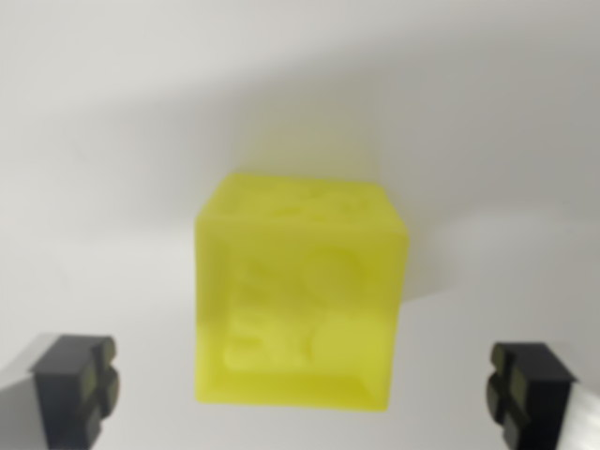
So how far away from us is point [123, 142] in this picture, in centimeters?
16.2 cm

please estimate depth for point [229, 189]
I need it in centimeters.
14.3 cm

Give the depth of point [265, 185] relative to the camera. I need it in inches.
6.0 in

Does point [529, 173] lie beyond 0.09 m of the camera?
yes

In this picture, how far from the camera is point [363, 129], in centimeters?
16.1 cm

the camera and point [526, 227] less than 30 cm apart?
yes

